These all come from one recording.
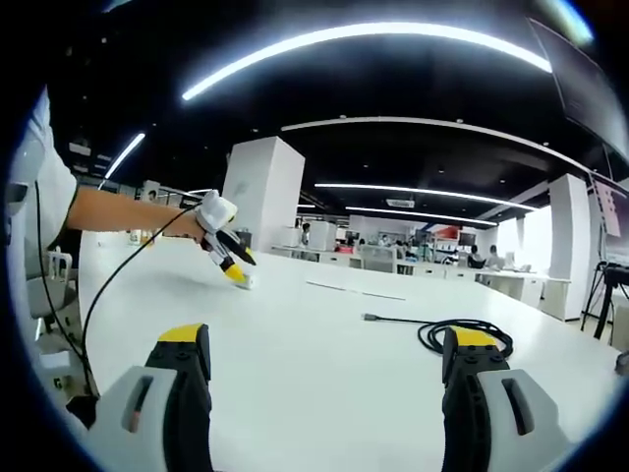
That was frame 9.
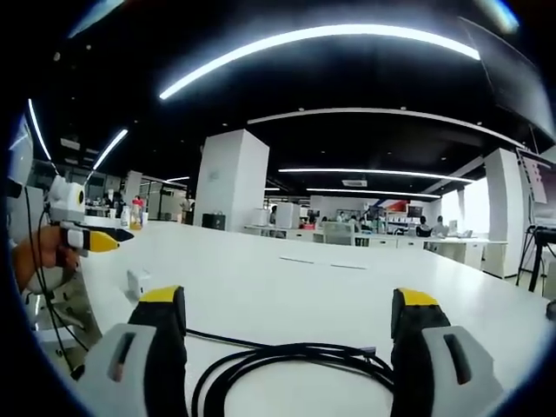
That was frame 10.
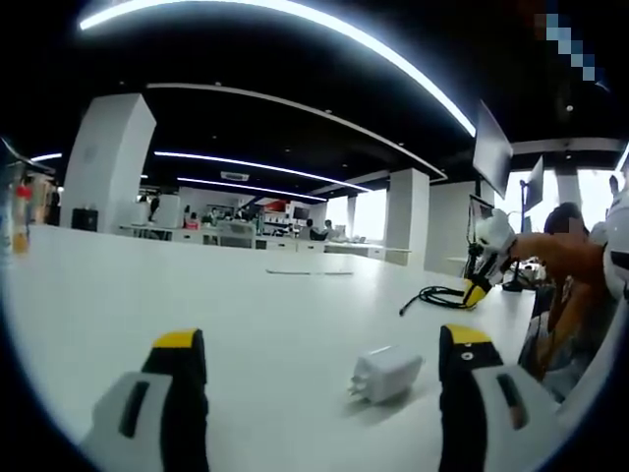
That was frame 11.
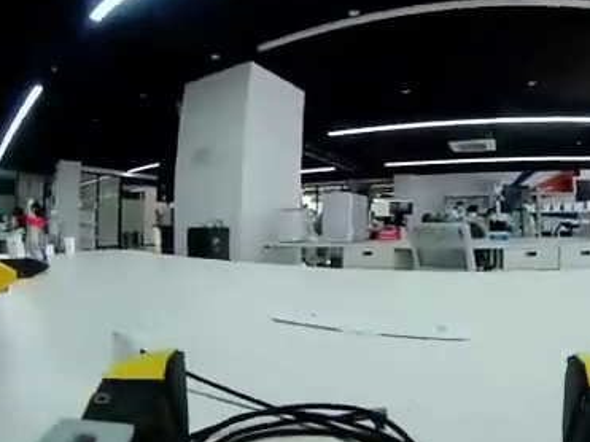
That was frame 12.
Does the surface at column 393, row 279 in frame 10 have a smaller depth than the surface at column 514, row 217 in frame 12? yes
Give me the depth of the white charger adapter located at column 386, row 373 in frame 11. 0.11 m
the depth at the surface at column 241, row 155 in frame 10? 3.28 m
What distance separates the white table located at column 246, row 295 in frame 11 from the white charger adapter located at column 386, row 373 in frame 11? 0.31 m
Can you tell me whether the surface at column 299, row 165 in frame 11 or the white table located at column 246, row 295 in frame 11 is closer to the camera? the white table located at column 246, row 295 in frame 11
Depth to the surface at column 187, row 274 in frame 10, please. 0.34 m
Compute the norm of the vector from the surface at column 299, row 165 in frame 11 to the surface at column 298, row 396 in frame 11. 5.36 m
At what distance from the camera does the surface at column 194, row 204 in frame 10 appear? 3.65 m
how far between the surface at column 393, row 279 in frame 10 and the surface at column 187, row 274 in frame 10 0.50 m
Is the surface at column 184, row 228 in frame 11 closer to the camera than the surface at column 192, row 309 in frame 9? no
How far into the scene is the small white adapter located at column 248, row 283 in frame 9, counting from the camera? 0.44 m
